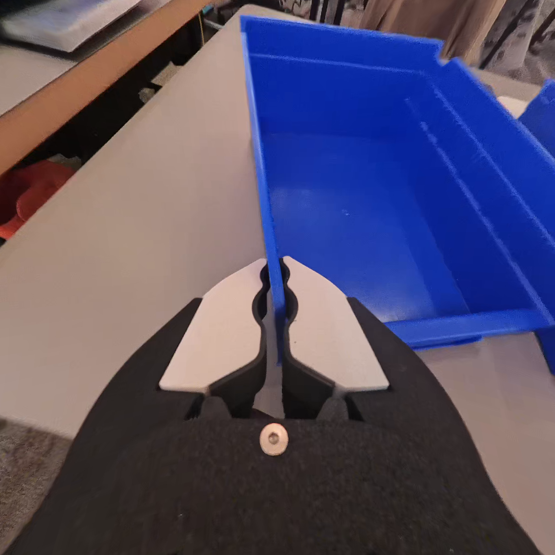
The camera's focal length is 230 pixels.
Point (152, 47) — depth? [cm] Leave out the unit.

32.6

How far off is point (45, 179) from point (381, 89)? [cm] Leave out the unit.

98.8

Need to know the nearer one: point (445, 28) or point (459, 313).

point (459, 313)

Which is further off, point (381, 89) or point (45, 179)?

point (45, 179)

Say which is more distant from the camera: point (352, 517) or point (421, 208).

point (421, 208)

Estimate, in the real 3D scene, the distance from point (352, 517) to point (421, 208). [cm] Leave out the unit.

30.0

